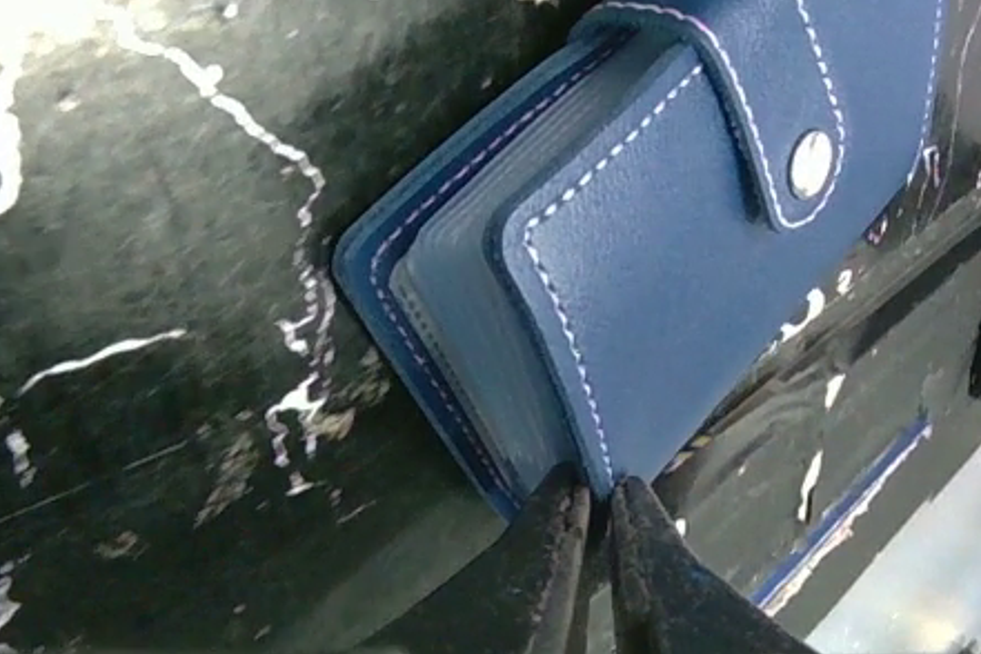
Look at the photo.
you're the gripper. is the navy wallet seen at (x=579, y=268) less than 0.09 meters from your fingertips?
Yep

